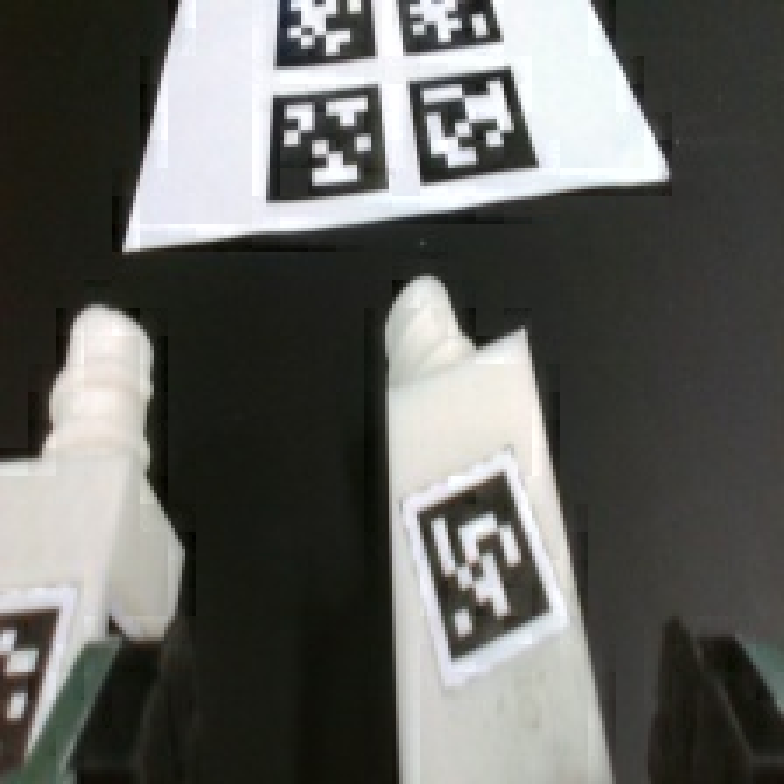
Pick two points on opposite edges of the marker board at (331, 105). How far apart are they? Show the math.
True size ≈ 21.0 cm
Edge pixels: (152, 126), (622, 73)
Apparent size = √((622 - 152)² + (126 - 73)²) = 473 px
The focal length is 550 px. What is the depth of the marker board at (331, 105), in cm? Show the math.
Depth = focal length · true size / apparent size = 550 · 21.0 / 473 = 24.4 cm
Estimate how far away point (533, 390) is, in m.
0.124
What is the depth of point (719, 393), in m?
0.170
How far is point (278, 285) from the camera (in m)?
0.197
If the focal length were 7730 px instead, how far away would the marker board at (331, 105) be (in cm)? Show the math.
Depth = focal length · true size / apparent size = 7730 · 21.0 / 473 = 343.2 cm
